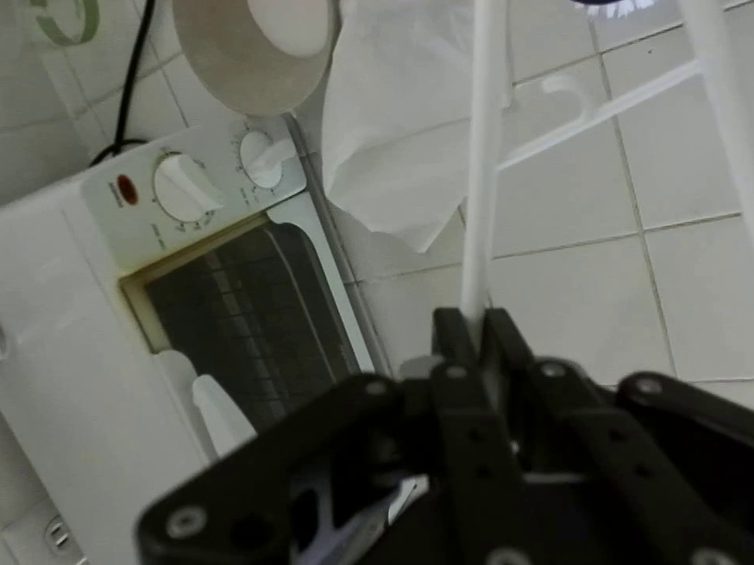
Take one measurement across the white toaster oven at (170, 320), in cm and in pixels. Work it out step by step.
Physical span ≈ 28.3 cm
Endpoints: (5, 418), (323, 232)
Span in pixels = √((323 - 5)² + (418 - 232)²) = 368 px
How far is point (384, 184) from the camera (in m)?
0.41
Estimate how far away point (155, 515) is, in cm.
8.6
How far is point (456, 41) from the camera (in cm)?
34.8
